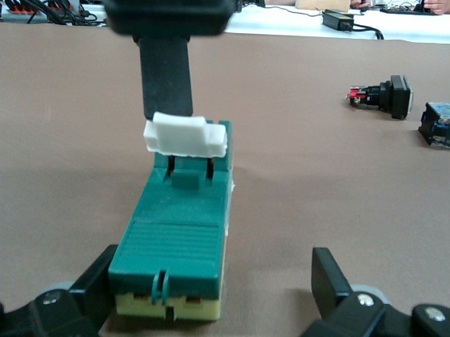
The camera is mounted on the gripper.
Is the target, the white toggle, left or right of where the fingers are? Answer in a sentence. To grasp the white toggle, the jaws have to slide left.
how should the end effector move to reach the load switch, relative to itself
I need it in cm. Answer in a sentence. In gripper coordinates, the offset from the fingertips to the load switch is 1.6 cm to the left, 2.9 cm up and 2.0 cm back.
From this vantage point, how far off is the white toggle, in cm? Answer in a sentence. The image puts the white toggle at a depth of 14.3 cm.
